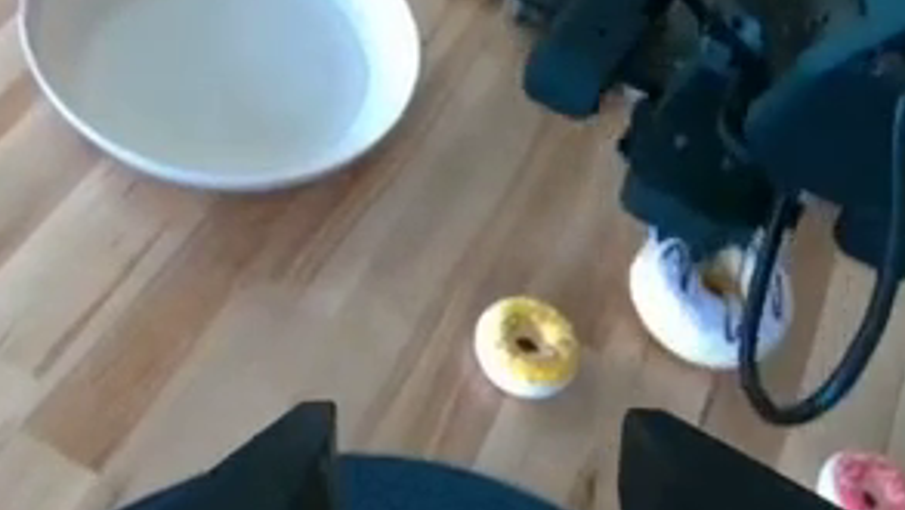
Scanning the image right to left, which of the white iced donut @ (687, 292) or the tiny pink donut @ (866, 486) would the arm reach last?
the white iced donut
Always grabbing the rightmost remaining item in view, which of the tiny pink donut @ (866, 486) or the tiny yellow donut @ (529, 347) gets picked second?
the tiny yellow donut
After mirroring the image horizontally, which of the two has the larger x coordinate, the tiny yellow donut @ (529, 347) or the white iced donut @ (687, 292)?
the tiny yellow donut
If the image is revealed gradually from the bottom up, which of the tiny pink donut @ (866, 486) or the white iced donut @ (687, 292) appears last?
the white iced donut
